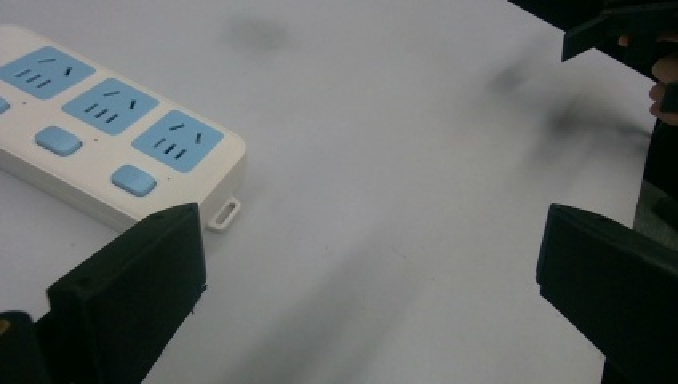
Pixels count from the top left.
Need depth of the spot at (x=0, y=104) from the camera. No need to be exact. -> 168 mm
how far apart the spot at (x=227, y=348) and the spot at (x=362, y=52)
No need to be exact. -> 276 mm
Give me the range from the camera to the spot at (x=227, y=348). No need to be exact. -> 160 mm
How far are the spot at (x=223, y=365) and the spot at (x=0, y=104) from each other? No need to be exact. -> 165 mm
